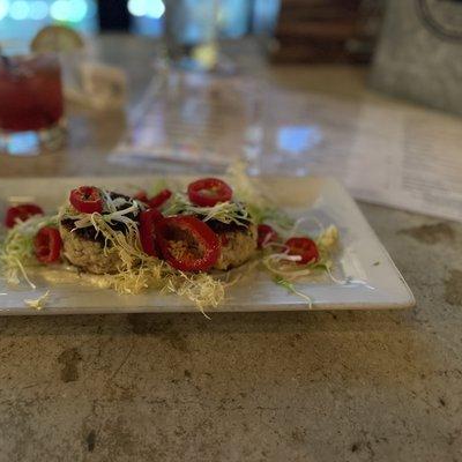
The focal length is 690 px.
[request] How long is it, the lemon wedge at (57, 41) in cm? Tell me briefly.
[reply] Maybe 4.5 cm.
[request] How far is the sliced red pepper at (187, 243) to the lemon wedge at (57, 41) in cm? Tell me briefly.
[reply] About 27.1 cm, straight-line.
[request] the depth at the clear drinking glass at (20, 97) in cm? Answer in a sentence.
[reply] The camera is 60.6 cm from the clear drinking glass at (20, 97).
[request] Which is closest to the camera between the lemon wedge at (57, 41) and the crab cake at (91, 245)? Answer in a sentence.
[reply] The crab cake is closer to the camera.
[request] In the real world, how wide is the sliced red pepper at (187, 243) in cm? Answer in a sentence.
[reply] I'd say 3.4 cm.
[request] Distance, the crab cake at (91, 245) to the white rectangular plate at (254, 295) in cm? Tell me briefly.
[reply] Approximately 10.5 cm.
